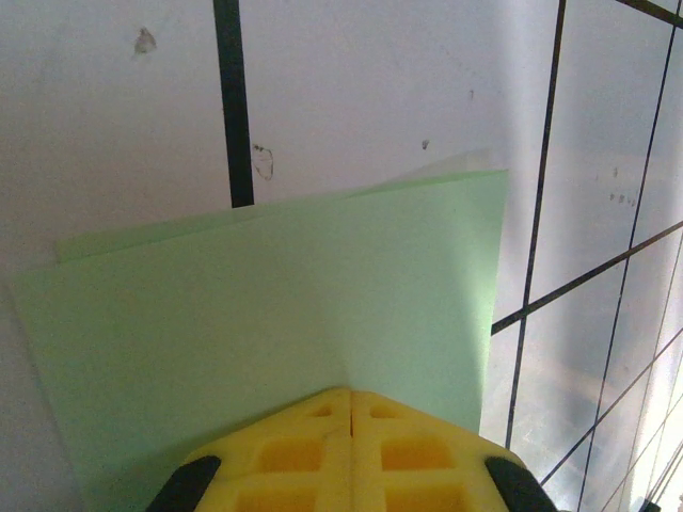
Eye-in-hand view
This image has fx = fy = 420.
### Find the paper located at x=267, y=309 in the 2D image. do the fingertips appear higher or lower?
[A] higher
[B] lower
B

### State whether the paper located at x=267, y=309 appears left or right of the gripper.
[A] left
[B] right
A

